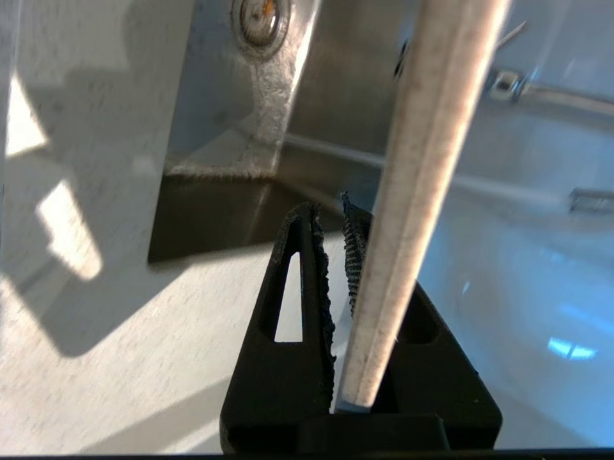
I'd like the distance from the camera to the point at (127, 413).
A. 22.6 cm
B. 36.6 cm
B
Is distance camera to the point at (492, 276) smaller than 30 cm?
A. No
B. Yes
A
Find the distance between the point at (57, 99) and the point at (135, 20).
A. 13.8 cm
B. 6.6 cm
B
